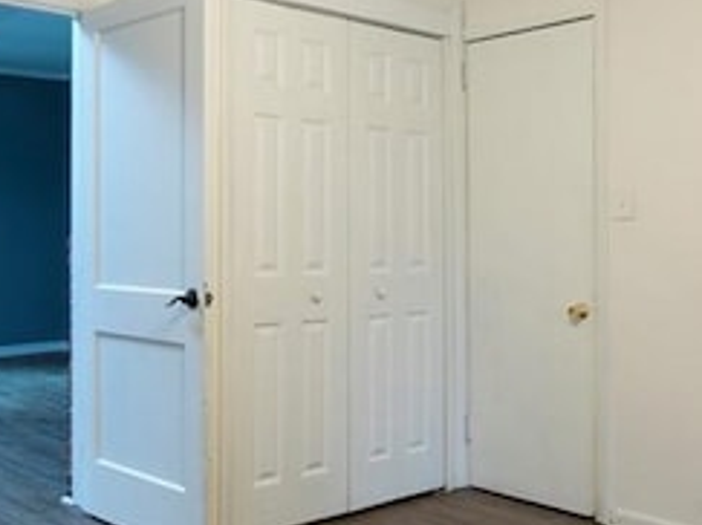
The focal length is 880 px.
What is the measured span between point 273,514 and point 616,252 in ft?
5.69

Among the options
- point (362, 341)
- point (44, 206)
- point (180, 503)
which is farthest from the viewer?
point (44, 206)

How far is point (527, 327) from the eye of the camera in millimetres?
4034

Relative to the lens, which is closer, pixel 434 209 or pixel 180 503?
pixel 180 503

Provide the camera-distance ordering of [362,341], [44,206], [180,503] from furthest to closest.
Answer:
1. [44,206]
2. [362,341]
3. [180,503]

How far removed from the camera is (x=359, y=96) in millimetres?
3763

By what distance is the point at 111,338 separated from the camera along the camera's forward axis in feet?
11.4

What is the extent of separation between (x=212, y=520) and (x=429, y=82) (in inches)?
85.1

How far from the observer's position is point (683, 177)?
356cm

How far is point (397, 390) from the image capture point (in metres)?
3.99

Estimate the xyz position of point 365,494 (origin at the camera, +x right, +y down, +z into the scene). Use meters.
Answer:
(0.04, 0.99, 3.85)

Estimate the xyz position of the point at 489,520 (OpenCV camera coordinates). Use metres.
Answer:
(0.55, 1.07, 3.82)

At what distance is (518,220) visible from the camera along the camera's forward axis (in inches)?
159

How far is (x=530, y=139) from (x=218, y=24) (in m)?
1.54

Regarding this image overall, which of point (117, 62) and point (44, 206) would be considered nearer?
point (117, 62)

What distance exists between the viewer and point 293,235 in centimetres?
351

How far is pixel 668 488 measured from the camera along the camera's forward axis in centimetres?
362

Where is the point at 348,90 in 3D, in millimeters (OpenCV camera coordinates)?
(-28, -732, 3709)

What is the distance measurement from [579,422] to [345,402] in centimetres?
98

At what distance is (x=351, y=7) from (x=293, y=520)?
83.3 inches

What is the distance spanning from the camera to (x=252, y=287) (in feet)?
11.0

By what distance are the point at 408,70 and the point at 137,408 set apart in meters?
1.91

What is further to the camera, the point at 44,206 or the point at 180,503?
the point at 44,206
